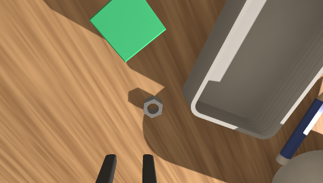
Prompt: distance from camera to point column 94, row 40, in centimetres? Leave out the unit.
Response: 14.5

Prompt: Point column 77, row 2 — depth, in centimetres? Leave out the unit.
Response: 13.3

Prompt: What's the range from the camera to the tray near column 271, row 46, in centimetres? Leave out the unit.
Response: 15.9

Prompt: how far away is the pencil near column 304, row 126 from the camera in this shot
Measure in centimetres. Leave out the unit.
Response: 18.8

